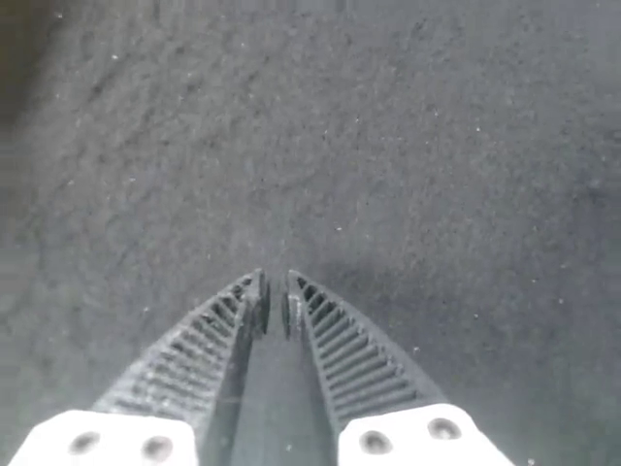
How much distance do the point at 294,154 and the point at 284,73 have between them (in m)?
0.033

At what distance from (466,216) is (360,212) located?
3.9 cm

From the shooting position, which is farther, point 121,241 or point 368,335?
point 121,241

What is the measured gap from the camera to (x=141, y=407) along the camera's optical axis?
84 millimetres

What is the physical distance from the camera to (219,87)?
174 mm

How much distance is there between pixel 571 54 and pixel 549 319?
0.334 ft

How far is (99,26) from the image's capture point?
0.585 feet

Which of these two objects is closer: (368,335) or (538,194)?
(368,335)

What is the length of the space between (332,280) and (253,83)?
0.083m

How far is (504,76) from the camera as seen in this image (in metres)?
0.171

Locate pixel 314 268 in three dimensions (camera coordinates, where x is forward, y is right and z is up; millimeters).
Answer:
(164, 4, -15)

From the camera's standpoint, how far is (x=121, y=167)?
0.558 feet

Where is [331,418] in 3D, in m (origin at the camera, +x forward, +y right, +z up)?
(0.084, 0.005, -0.036)

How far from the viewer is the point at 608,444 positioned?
155 millimetres

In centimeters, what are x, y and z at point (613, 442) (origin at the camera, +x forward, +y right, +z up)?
(15.5, 11.0, -7.6)

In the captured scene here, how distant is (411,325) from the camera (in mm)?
161

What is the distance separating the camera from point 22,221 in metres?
0.167

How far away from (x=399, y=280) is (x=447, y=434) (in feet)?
0.281

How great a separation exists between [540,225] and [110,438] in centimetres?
15.4

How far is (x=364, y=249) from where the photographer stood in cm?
16.4
